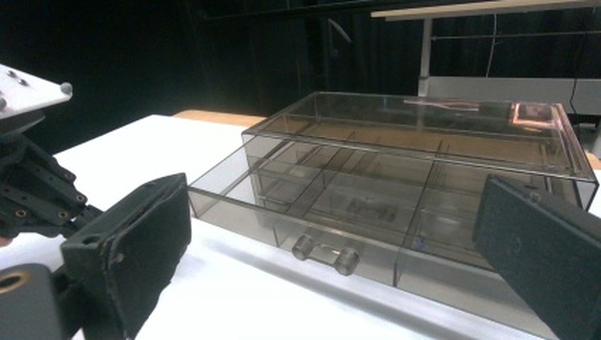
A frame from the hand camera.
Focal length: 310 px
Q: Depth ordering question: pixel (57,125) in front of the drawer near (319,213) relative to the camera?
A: No.
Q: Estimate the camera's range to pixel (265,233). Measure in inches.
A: 7.4 inches.
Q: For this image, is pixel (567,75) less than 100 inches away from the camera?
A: Yes.
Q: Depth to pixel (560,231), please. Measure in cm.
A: 6.2 centimeters.
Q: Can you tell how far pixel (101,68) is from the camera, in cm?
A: 114.5 centimeters.
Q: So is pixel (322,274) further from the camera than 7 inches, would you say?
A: Yes.
